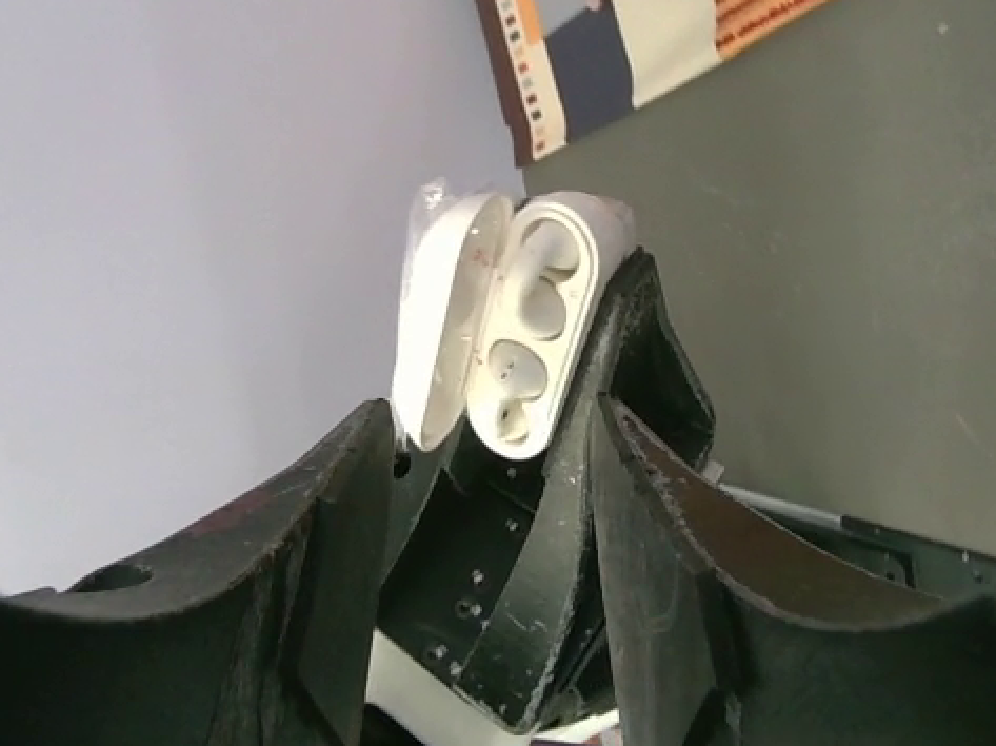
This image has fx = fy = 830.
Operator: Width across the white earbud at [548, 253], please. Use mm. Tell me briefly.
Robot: Somewhere near 12 millimetres.
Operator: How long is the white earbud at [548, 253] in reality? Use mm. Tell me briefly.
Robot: I'd say 25 millimetres.
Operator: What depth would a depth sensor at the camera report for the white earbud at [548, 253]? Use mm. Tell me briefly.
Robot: It's about 179 millimetres away.
